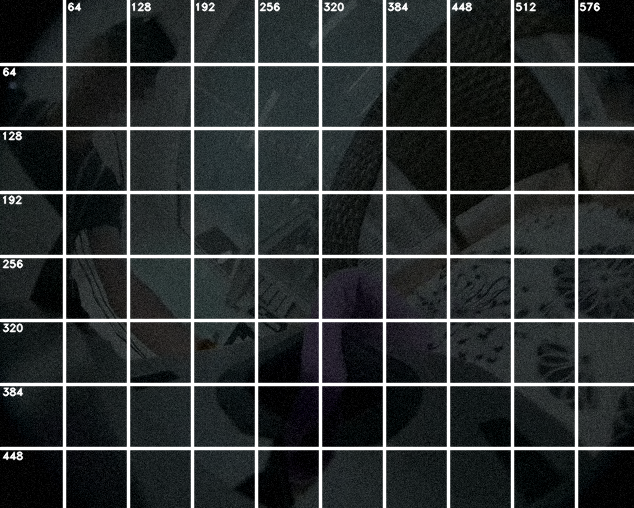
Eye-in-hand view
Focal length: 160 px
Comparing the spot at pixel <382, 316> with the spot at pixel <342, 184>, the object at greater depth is the spot at pixel <342, 184>.
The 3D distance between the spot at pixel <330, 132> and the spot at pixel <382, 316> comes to 42 in.
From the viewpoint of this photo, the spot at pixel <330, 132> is 32 in away.
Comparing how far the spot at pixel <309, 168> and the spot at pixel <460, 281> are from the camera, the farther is the spot at pixel <309, 168>.
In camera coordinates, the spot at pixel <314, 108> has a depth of 30 in.
